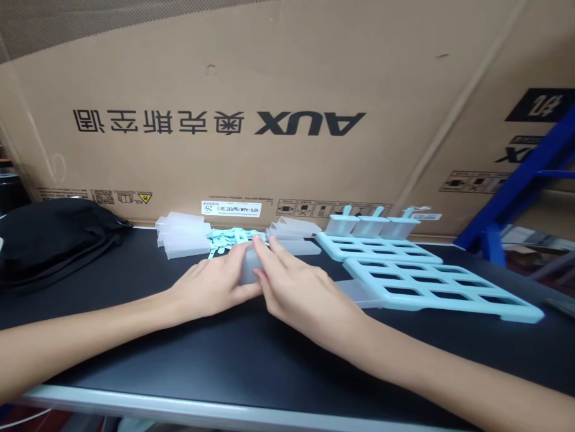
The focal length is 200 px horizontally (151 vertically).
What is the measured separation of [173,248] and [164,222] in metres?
0.104

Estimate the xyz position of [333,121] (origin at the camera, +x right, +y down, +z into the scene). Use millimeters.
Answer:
(78, -232, 429)

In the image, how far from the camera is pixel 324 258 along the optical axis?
45.1cm

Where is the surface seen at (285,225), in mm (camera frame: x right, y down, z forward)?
(-6, 30, 489)

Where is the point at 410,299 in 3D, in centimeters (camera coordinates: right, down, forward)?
(16.2, 15.7, 35.1)

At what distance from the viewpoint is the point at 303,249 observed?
43.8 centimetres

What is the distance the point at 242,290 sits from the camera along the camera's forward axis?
0.236 meters

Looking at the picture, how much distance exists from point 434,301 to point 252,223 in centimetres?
34.0

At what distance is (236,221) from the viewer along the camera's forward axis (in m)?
0.490

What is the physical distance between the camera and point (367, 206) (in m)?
0.544

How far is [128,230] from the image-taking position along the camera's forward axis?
37.9cm

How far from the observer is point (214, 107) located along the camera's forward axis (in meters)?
0.988

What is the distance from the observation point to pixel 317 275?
0.723 feet

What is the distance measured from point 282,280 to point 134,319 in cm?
15.8

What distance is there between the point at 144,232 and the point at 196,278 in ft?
1.025

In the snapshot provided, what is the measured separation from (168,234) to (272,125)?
1.156ft

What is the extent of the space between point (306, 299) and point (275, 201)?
1.068ft

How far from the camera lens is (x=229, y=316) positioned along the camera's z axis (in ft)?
0.765
